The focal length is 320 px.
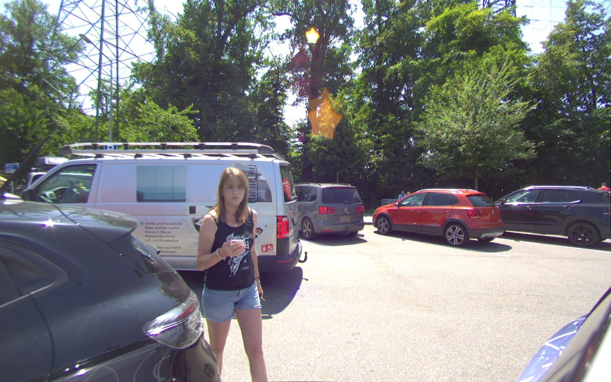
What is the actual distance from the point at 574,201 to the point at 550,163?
14.3m

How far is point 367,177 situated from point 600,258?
1841cm

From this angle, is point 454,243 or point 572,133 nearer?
point 454,243

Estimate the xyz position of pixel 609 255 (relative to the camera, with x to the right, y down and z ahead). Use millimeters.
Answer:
(6856, 1469, 7037)

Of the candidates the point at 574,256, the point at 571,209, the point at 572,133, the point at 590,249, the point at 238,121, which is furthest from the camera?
the point at 238,121

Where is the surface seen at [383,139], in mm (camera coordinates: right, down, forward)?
(6988, -3935, 26954)

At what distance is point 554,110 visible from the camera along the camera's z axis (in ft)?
69.5

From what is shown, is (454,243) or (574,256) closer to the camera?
(574,256)

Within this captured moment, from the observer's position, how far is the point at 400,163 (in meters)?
24.0

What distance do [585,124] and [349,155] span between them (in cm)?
1518

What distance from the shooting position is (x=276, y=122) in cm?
2776

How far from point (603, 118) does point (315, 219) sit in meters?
21.1

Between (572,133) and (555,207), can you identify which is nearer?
(555,207)

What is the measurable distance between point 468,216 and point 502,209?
1.35 meters

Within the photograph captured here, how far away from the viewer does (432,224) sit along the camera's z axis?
29.0ft

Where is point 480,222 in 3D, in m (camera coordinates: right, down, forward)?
(4.50, 0.86, 7.95)

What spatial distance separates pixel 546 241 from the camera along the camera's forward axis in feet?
29.6

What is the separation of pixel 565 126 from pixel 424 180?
914cm

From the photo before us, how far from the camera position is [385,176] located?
80.3 ft

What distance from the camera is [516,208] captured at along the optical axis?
966 centimetres

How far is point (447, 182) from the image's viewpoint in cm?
2292

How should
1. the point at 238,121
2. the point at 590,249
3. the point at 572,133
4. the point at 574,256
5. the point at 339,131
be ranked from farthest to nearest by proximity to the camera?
the point at 238,121 > the point at 572,133 > the point at 339,131 > the point at 590,249 > the point at 574,256

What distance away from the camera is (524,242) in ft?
28.7
